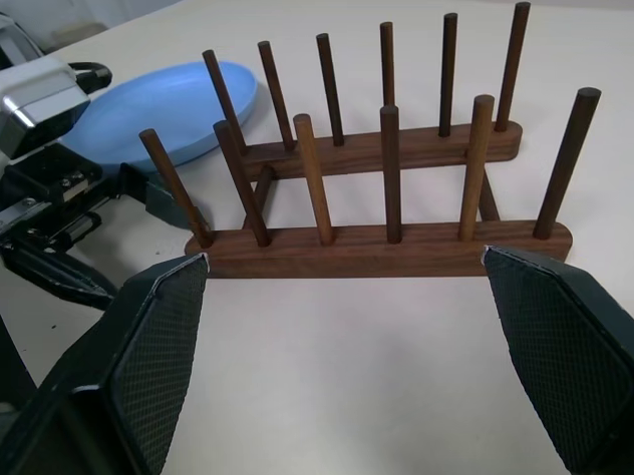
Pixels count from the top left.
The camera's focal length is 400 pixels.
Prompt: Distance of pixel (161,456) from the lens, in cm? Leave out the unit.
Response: 6.9

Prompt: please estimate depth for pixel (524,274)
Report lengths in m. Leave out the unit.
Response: 0.084

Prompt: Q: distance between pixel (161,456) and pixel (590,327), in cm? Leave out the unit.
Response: 7.7

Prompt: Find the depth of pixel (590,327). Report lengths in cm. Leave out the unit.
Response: 6.5

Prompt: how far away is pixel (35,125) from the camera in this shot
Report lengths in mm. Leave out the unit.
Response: 181

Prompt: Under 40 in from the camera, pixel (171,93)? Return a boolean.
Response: True

